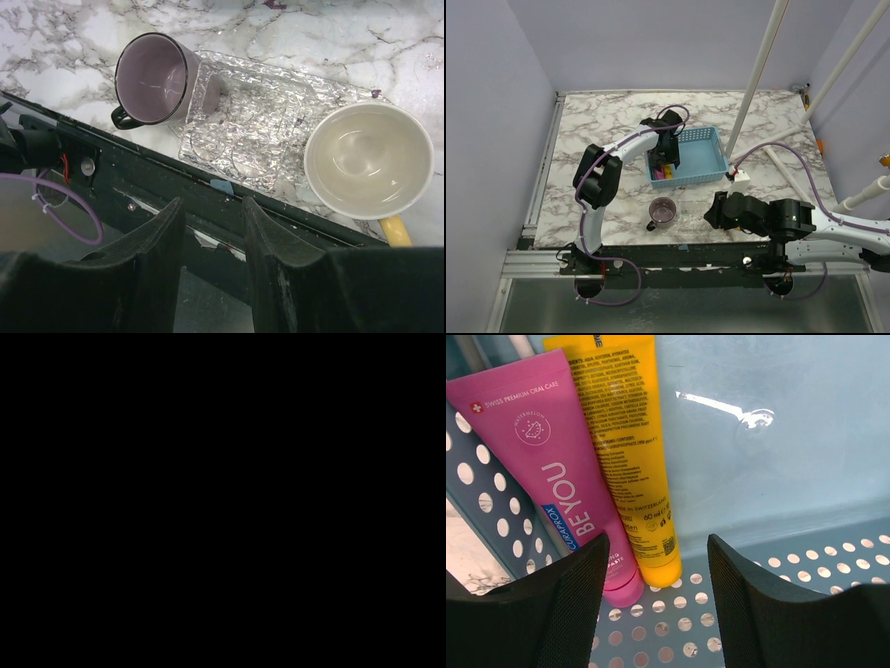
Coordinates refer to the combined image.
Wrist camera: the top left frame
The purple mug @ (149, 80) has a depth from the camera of 0.319 m.
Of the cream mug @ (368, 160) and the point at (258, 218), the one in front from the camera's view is the point at (258, 218).
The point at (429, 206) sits 0.259 m from the camera.
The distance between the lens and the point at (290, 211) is 0.316 m.
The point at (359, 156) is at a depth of 0.276 m.
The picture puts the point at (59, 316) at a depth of 0.043 m.
